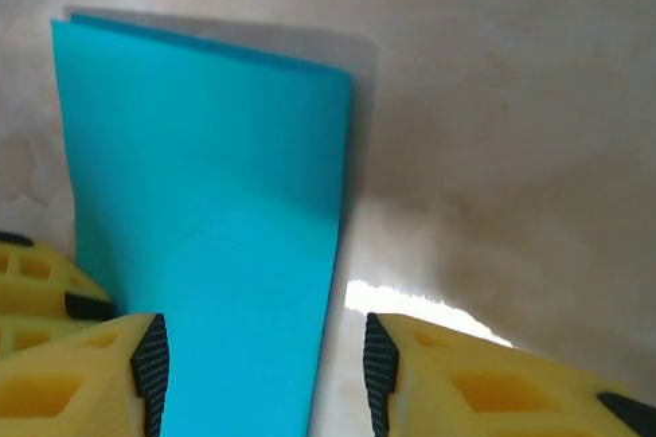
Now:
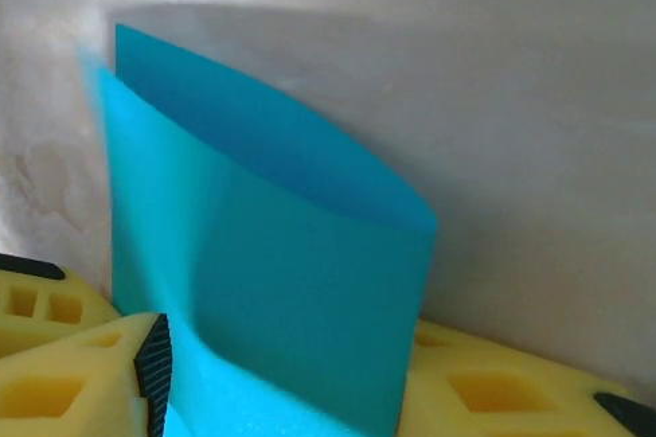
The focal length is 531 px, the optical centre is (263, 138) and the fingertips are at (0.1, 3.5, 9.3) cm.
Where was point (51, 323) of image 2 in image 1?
[24, 278]
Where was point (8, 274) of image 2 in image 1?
out of view
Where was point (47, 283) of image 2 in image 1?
[18, 248]
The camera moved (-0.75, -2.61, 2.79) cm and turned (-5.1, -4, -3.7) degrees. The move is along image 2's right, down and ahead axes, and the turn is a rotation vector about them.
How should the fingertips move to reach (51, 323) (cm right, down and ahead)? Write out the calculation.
Match in image 1: (24, 278)
Lens distortion: small
With the camera's turn undone = (24, 278) rotated by (5.1, 4, 3.7) degrees = (64, 212)
Shift in y = 212 - 323 = -111 px
Pixels from centre = 212 - 138 = 74 px
Depth = (focal length * move down - pixels from centre * move ahead) / shift = (531 * (-2.61) - 74 * 2.79) / (-111) = (-1385.91 - 206.46) / (-111) = -1592.37 / (-111) = 14.3 cm
Right of the camera = (x - centre x) * depth / focal length = (51 - 263) * 14.3 / 531 = -5.7 cm
Down from the camera = (y - centre y) * depth / focal length = (323 - 138) * 14.3 / 531 = 5.0 cm
From the fingertips = (right, down, depth) - fingertips = (-5.7, 5.0, 14.3) - (0.1, 3.5, 9.3) = (-5.8, 1.5, 5.0) cm
Between the fingers? no
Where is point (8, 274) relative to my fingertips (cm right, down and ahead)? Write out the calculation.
Match in image 1: out of view, so can't triangulate
Estimated depth: about 15.0 cm
Right of the camera = (x - centre x) * depth / focal length = (8 - 263) * 15.0 / 531 = -7.2 cm
Down from the camera = (y - centre y) * depth / focal length = (274 - 138) * 15.0 / 531 = 3.8 cm
From the fingertips = (right, down, depth) - fingertips = (-7.2, 3.8, 15.0) - (0.1, 3.5, 9.3) = (-7.3, 0.3, 5.7) cm
Between the fingers? no
